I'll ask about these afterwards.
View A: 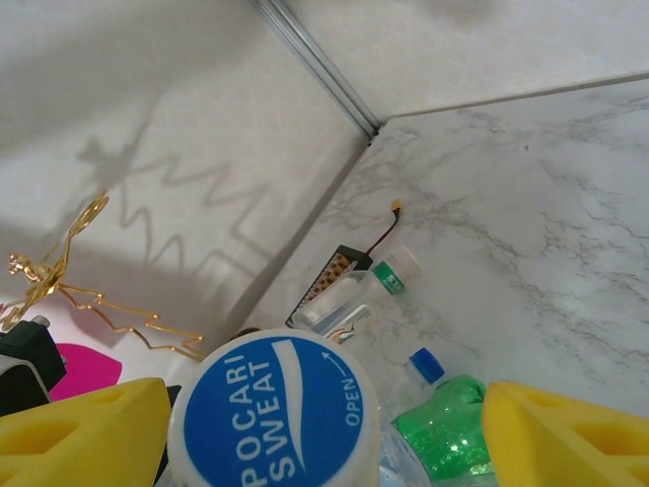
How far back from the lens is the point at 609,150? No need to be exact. 40 cm
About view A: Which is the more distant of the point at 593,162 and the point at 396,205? the point at 396,205
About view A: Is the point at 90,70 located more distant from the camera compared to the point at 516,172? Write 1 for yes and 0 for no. 1
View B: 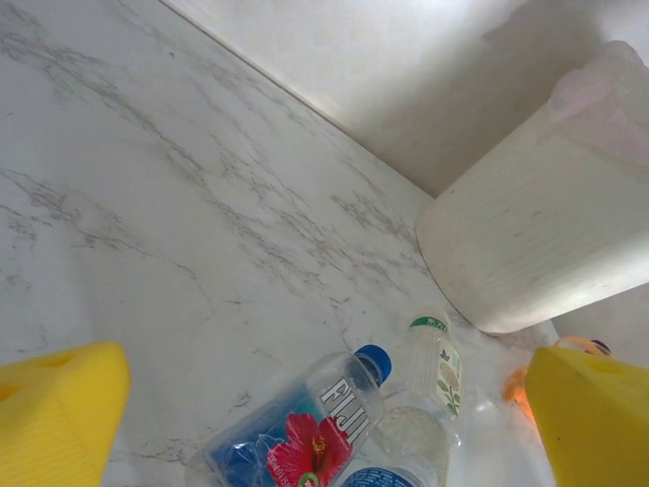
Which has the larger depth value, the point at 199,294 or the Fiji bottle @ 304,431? the point at 199,294
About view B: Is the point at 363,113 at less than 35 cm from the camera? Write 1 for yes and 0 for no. 0
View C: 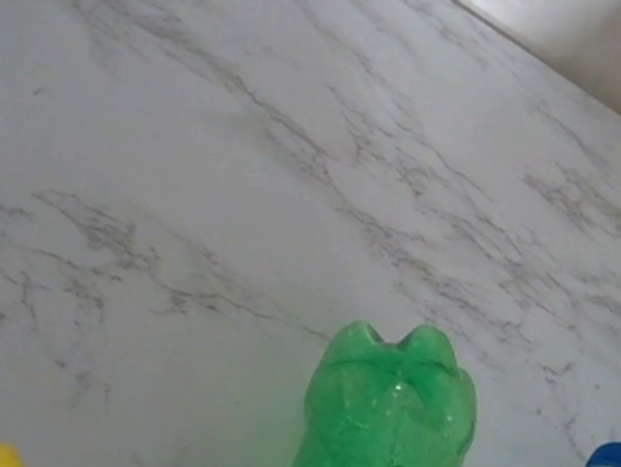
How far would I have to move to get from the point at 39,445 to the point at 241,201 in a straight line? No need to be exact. 14 cm
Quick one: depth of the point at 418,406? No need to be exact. 22 cm
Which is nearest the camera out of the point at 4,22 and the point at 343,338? the point at 343,338
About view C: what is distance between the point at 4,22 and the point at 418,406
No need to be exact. 23 cm
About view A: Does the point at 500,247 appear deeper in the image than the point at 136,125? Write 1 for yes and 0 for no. 0
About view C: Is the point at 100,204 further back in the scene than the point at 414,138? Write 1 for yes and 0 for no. 0
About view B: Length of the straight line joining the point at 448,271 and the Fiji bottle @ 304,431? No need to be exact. 35 cm
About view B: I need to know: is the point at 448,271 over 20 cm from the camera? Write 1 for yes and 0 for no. 1
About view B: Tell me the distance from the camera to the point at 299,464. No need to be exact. 20 cm
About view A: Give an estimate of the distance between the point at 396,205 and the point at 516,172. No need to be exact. 16 cm
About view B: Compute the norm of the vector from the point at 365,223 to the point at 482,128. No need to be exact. 28 cm
